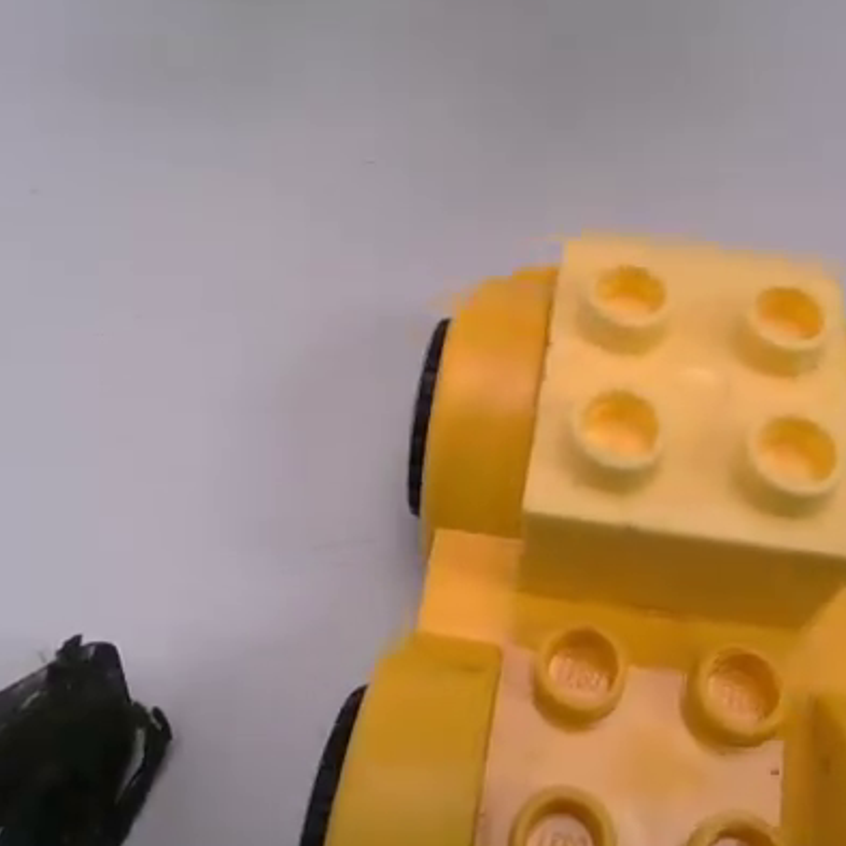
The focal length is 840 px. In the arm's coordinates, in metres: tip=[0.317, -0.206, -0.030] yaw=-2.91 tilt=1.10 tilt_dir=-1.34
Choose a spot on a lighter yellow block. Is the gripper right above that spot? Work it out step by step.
Lighter yellow block: pixel (685, 403)
Spot straight below the gripper: (535, 692)
Gap right in the image ≈ 0.016 m
Gap up in the image ≈ 0.019 m
Image right, in the arm's axes = (cos(yaw), sin(yaw)) = (cos(-2.91), sin(-2.91)) = (-0.973, -0.230)
Image up, in the arm's axes = (-sin(yaw), cos(yaw)) = (0.230, -0.973)
Move = gap right · image right + gap up · image up = 0.016 · (-0.973, -0.230) + 0.019 · (0.230, -0.973) = (-0.011, -0.022) m
New position = tip + move = (0.317, -0.206) + (-0.011, -0.022) = (0.306, -0.228) m
Length of the move = √((-0.011)² + (-0.022)²) = 0.025 m
Lined up (within 0.02 m)? 0.025 ≥ 0.02, so no
